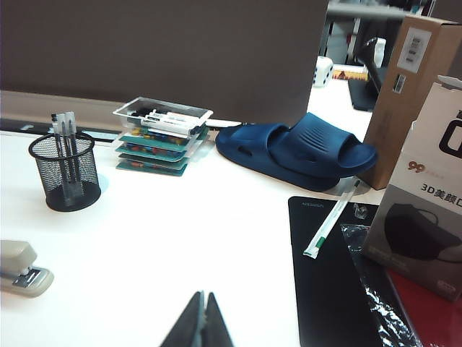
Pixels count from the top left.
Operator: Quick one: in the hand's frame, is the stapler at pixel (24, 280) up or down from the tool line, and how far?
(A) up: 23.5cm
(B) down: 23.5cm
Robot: B
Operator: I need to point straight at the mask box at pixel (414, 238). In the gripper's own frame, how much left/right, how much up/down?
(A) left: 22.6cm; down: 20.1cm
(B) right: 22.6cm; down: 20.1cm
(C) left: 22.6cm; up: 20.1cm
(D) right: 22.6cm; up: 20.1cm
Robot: B
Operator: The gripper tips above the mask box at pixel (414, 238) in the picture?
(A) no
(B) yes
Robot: A
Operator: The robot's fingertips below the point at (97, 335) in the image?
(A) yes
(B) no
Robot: B
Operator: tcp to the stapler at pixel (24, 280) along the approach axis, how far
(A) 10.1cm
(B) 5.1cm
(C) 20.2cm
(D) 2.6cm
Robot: C
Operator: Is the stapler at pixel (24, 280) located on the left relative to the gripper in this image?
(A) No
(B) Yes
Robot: B
